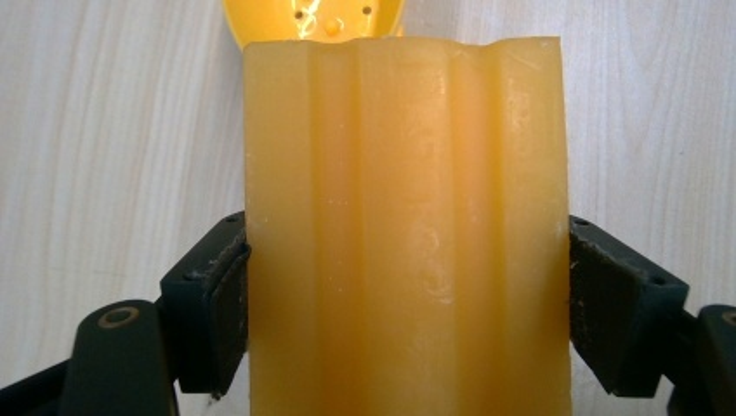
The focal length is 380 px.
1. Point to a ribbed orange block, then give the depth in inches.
[408, 234], 2.9 inches
